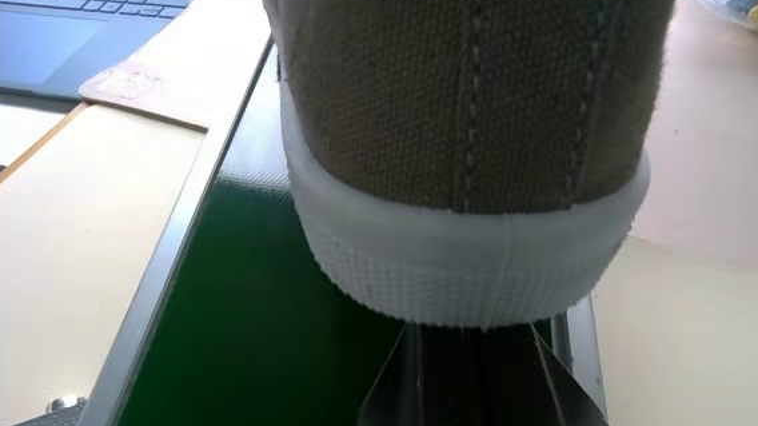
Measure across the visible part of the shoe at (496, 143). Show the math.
True size ~ 4.2 cm
Edge pixels: (284, 143), (642, 143)
Apparent size = 642 - 284 = 358 px
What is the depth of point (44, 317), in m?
0.152
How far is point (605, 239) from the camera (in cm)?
6.1
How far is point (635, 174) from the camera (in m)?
0.062
